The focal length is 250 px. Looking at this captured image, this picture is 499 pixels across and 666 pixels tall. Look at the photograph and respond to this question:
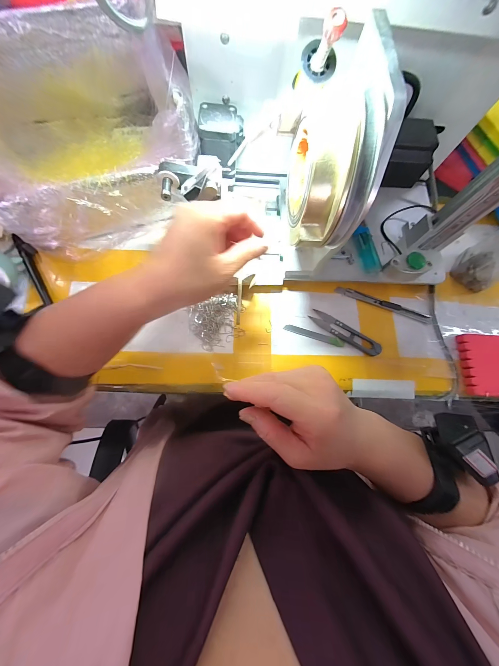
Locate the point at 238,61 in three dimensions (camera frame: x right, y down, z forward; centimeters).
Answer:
(-1.1, -27.7, 25.2)

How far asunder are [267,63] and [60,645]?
448 millimetres

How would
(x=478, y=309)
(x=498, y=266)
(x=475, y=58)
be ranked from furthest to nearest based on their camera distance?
(x=478, y=309)
(x=498, y=266)
(x=475, y=58)

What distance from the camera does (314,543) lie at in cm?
18.0

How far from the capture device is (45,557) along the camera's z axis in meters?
0.145

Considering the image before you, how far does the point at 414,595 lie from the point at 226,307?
29.5 centimetres

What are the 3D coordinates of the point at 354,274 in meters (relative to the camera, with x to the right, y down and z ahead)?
(0.147, -0.081, 0.344)

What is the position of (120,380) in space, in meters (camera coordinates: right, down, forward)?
(-0.153, 0.056, 0.292)

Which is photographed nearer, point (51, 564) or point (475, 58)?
point (51, 564)

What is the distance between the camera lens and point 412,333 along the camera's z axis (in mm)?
343

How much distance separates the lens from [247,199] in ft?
1.041

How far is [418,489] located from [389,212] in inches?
13.82

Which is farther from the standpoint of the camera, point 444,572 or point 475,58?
point 475,58

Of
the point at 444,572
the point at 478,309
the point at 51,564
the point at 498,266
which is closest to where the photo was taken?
the point at 51,564

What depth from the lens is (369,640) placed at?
13.8cm

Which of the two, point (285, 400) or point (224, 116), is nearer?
point (285, 400)

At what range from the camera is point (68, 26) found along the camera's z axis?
258 millimetres

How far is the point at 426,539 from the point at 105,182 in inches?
18.32

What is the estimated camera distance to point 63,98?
0.993 feet

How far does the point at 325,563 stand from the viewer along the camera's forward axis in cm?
17.0

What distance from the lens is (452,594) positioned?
17.7 centimetres

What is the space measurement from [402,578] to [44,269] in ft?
1.546

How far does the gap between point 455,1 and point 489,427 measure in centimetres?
123.3
